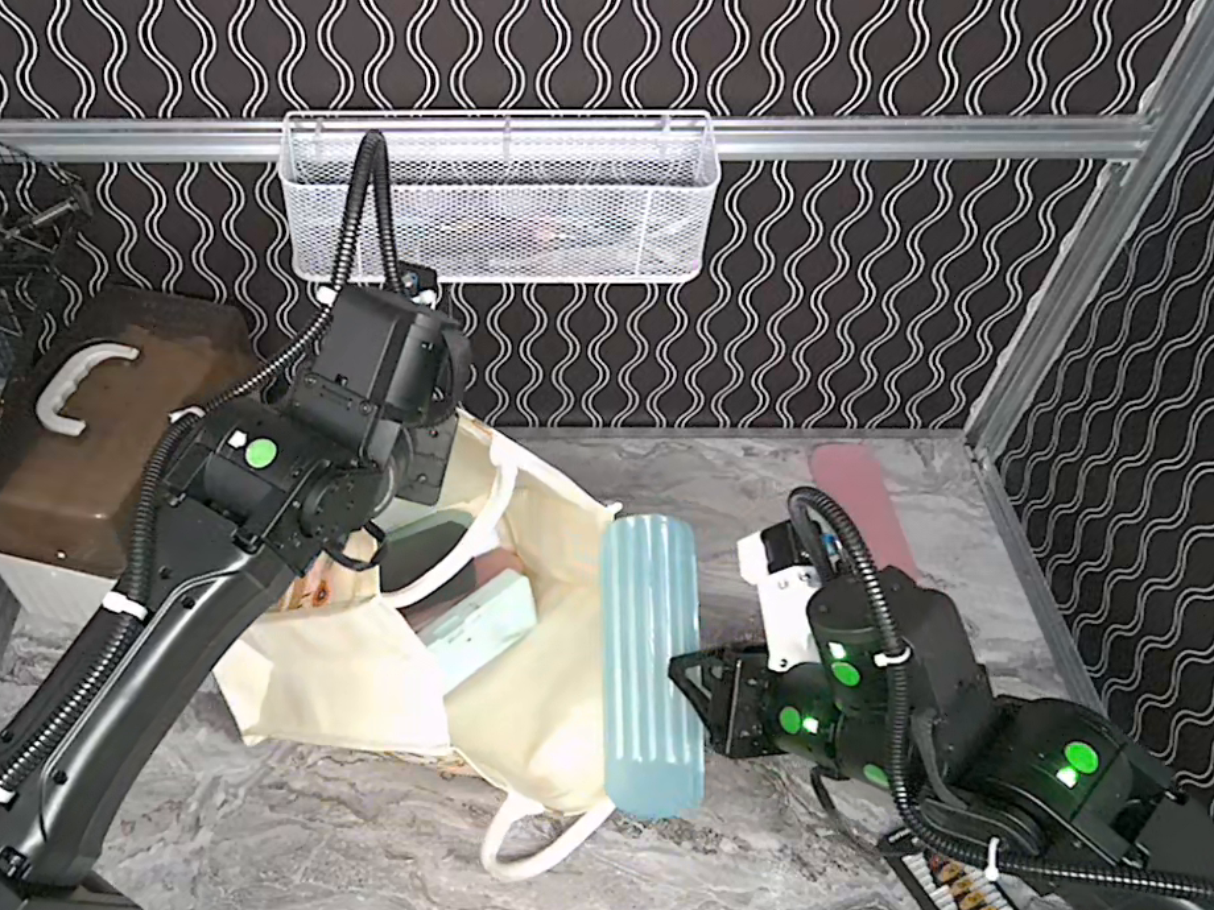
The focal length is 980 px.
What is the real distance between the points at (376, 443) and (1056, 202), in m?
0.88
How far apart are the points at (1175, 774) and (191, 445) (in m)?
0.96
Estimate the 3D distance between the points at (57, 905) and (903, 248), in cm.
103.4
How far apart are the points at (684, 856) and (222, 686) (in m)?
0.45
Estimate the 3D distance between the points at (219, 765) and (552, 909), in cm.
34.4
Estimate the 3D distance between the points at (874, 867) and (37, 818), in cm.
74.5
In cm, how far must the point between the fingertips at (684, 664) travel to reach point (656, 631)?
3.0
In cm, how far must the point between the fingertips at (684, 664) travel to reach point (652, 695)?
3.3
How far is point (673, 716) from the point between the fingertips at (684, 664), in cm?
3.8
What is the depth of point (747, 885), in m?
0.89
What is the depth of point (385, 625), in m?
0.69
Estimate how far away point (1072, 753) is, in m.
0.46
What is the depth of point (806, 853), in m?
0.90
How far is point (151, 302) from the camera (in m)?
1.14
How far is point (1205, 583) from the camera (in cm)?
88.1
